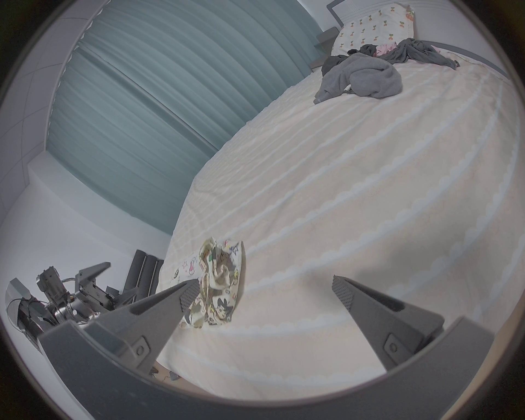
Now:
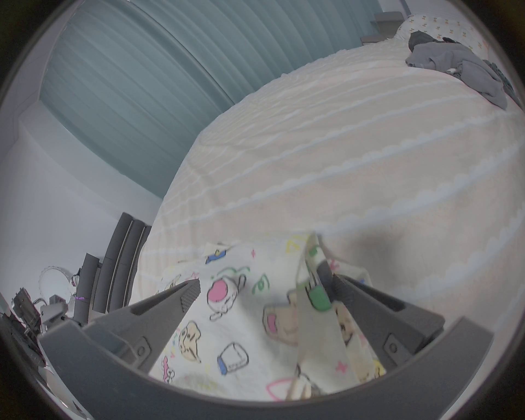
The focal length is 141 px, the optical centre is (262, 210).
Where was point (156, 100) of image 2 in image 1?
[155, 154]
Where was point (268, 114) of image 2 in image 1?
[230, 168]
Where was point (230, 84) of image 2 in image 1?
[211, 135]
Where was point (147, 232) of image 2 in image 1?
[159, 265]
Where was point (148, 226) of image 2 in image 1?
[161, 260]
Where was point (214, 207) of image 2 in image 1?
[202, 231]
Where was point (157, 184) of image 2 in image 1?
[166, 223]
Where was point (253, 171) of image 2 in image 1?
[218, 209]
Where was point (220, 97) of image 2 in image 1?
[206, 146]
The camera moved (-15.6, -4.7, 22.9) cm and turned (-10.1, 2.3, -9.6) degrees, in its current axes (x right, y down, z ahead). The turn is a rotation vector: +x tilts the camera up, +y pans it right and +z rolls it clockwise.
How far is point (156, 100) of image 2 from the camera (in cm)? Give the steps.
Same point in image 1: (155, 154)
Lens distortion: too large to triangulate
Depth by eye ≈ 88.2 cm
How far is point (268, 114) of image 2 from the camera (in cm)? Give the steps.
Same point in image 1: (230, 168)
Lens distortion: too large to triangulate
Depth by eye ≈ 38.9 cm
